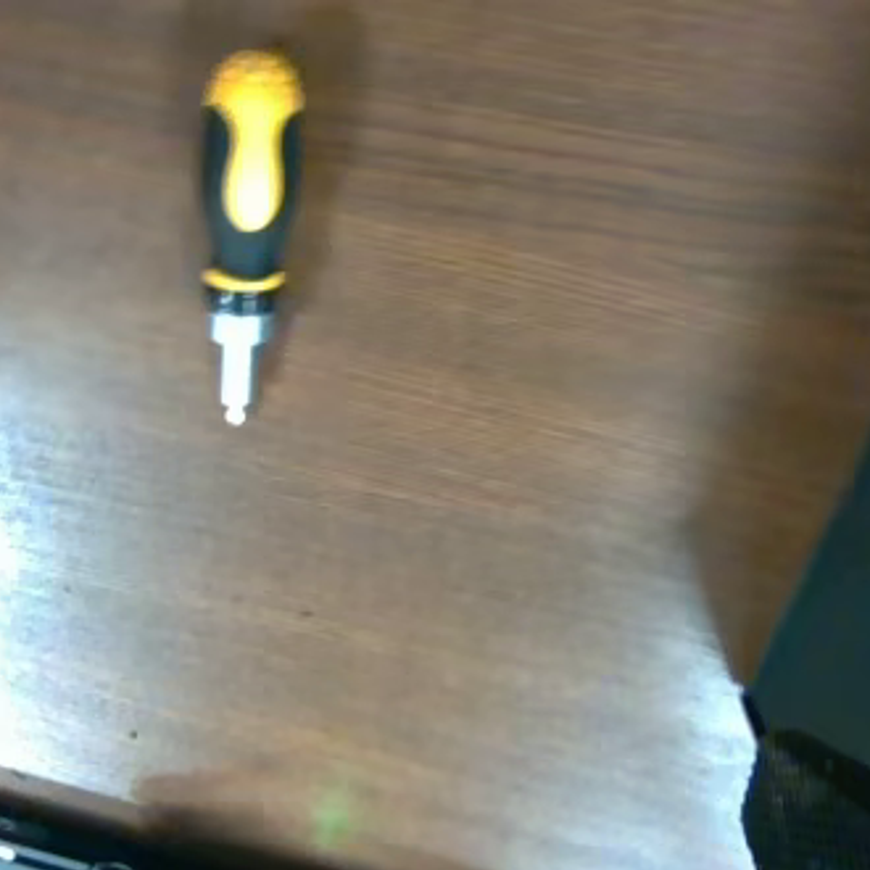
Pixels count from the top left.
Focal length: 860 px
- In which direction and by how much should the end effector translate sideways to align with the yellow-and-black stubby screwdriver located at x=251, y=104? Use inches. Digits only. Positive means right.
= -1.1
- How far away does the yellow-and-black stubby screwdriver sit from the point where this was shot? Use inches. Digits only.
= 9.3
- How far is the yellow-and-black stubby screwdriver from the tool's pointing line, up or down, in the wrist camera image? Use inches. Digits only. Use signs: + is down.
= -2.4
